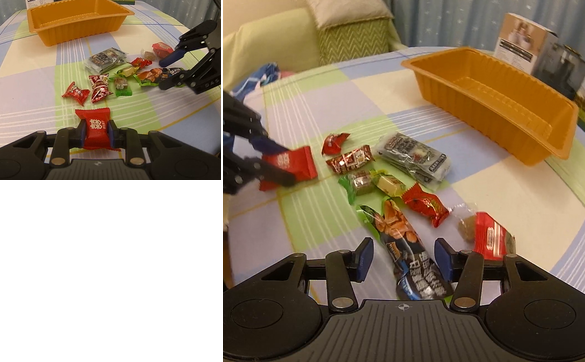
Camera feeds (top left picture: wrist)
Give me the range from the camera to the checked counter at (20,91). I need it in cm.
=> About 20.3 centimeters
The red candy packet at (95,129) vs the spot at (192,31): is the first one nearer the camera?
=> Yep
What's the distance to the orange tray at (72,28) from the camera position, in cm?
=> About 28.1 centimeters
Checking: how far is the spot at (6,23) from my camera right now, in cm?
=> About 41.9 centimeters
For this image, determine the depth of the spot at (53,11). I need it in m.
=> About 0.369 meters
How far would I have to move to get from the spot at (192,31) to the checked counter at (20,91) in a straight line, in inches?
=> About 13.3 inches
